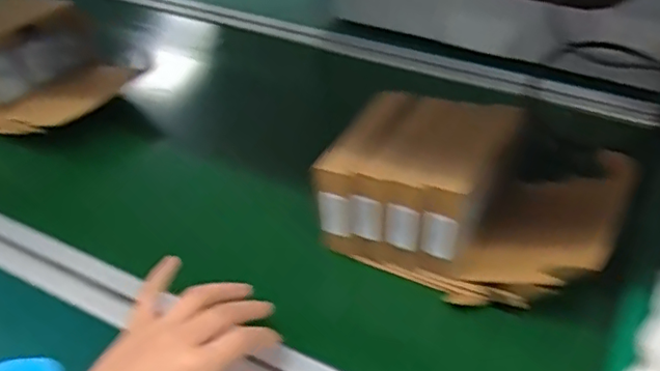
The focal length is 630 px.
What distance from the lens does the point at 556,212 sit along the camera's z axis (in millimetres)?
470

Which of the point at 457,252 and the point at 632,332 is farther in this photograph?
the point at 457,252

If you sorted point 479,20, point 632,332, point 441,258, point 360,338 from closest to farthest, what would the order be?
point 632,332, point 441,258, point 360,338, point 479,20

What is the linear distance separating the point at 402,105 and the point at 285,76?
118.5 centimetres

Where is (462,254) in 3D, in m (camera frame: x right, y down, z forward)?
(0.097, 0.051, 0.459)

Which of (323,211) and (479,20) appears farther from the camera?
(479,20)

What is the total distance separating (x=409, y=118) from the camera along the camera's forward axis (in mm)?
482

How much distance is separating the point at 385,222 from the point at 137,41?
1142 mm

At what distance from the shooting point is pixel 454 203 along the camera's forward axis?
0.425m

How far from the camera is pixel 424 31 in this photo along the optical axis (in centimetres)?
72.7

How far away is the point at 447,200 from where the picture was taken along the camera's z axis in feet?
1.387

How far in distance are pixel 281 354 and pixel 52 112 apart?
435 mm

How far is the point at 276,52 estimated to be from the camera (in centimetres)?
154.0

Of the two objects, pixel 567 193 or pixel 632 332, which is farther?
pixel 567 193

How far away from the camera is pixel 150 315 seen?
1.205ft

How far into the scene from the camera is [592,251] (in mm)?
402

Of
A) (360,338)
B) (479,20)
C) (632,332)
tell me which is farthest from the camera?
(479,20)

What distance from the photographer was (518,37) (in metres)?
0.648

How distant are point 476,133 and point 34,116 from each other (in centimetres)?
48.0

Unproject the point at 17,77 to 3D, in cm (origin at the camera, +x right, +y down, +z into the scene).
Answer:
(-28.5, -9.9, 57.0)

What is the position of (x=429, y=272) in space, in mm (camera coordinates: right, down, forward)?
(74, 65, 468)

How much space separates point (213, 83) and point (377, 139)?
1.086 metres

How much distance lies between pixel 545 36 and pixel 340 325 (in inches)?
13.02
